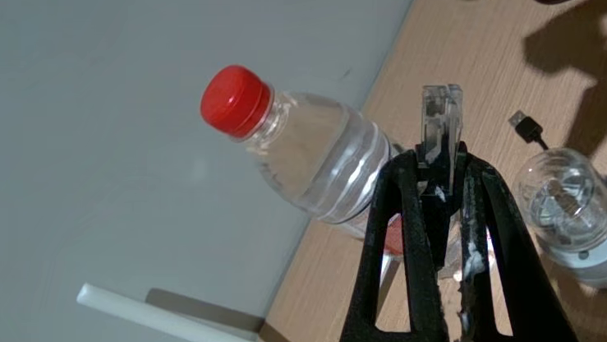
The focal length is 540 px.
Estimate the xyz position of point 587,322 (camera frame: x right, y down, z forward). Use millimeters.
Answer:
(172, 92, 298)

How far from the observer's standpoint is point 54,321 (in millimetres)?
405

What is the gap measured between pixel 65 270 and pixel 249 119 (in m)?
0.23

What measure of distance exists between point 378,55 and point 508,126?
186 millimetres

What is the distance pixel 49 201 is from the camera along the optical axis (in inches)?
15.53

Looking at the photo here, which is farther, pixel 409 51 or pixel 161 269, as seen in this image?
pixel 409 51

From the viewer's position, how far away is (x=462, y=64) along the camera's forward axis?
485 millimetres

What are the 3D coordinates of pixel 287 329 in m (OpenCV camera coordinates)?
(-0.013, 0.144, 0.488)

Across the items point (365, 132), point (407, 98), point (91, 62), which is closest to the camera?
point (365, 132)

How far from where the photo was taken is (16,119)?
14.91 inches

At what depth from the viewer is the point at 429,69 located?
1.696 feet

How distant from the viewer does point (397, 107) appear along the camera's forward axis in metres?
0.53

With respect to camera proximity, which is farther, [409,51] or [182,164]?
[409,51]

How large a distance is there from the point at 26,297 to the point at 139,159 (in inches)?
4.71

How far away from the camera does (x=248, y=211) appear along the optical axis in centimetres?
48.8

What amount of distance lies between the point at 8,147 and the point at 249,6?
207 millimetres

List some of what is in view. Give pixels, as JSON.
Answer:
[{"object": "ethernet cable", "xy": [439, 125]}]

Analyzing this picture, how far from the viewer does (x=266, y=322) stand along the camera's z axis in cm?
51.2
